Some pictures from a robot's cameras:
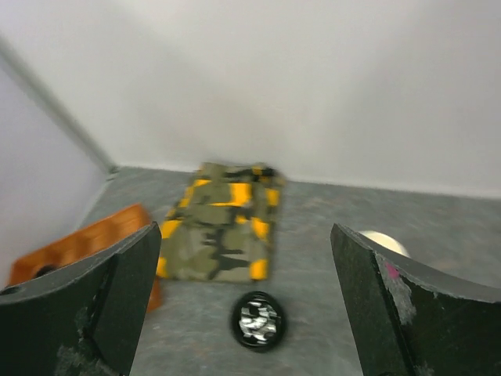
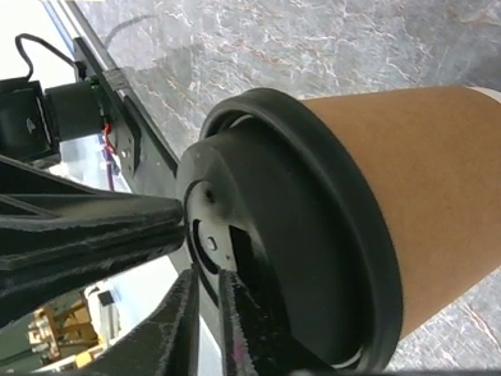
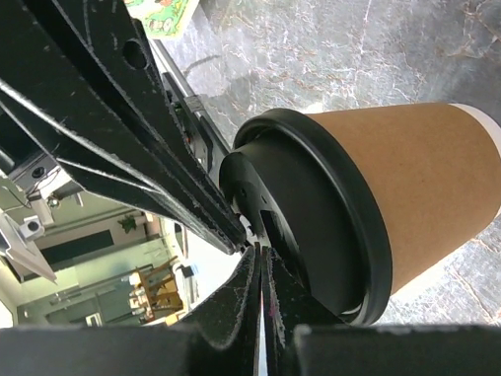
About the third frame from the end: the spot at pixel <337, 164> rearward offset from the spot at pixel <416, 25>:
248 mm
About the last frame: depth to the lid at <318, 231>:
114 mm
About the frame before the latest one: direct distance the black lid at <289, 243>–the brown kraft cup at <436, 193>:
45 mm
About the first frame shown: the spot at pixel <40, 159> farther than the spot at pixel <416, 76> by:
348 mm
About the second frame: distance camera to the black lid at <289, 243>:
113 mm
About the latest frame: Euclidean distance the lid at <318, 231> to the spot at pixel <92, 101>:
82 mm
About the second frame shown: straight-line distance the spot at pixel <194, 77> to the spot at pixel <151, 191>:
184 mm
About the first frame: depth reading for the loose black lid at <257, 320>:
511 mm
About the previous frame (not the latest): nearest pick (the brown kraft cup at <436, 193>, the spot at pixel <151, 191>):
the brown kraft cup at <436, 193>
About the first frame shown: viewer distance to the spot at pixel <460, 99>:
454 mm
